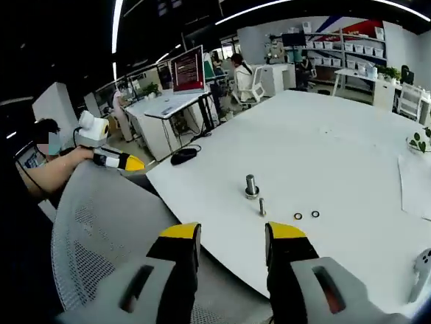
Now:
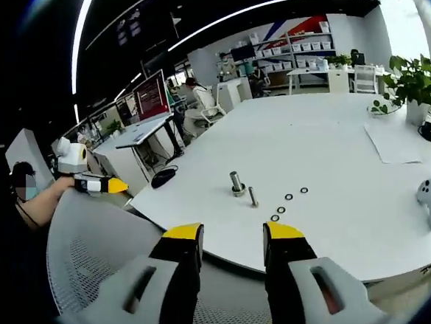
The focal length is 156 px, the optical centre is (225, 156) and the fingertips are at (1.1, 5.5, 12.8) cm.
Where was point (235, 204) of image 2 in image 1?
[244, 207]
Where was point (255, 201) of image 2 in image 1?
[263, 211]
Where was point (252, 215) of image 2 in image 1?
[257, 224]
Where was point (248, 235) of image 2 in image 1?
[249, 245]
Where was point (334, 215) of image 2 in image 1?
[332, 250]
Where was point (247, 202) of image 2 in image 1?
[256, 209]
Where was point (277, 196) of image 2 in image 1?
[286, 211]
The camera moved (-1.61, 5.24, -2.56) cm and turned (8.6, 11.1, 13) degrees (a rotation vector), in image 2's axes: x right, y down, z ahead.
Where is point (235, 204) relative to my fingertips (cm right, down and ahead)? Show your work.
Match in image 1: (244, 207)
Lens distortion: small
Without the rotation = (244, 207) rotated by (-8.6, -11.1, -13) degrees = (228, 231)
Shift in y = 231 - 204 = 27 px
Pixels from centre = 231 - 156 = 75 px
Depth = (focal length * move down - pixels from centre * move ahead) / shift = (156 * 5.24 - 75 * (-2.56)) / 27 = (817.44 - (-192)) / 27 = 1009.44 / 27 = 37.4 cm
Right of the camera ≈ 2.4 cm
Down from the camera ≈ 11.9 cm
Offset = (right, down, depth) - fingertips = (2.4, 11.9, 37.4) - (1.1, 5.5, 12.8) = (1.3, 6.4, 24.6) cm
If I closed now, would that point be between the fingertips? no
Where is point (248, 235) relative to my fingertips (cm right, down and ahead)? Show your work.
Match in image 1: (249, 245)
Lens distortion: too large to triangulate
Estimated depth ≈ 29.3 cm
Right of the camera ≈ 4.8 cm
Down from the camera ≈ 16.4 cm
Offset = (right, down, depth) - fingertips = (4.8, 16.4, 29.3) - (1.1, 5.5, 12.8) = (3.7, 10.9, 16.5) cm
If I closed now, would that point be between the fingertips? no
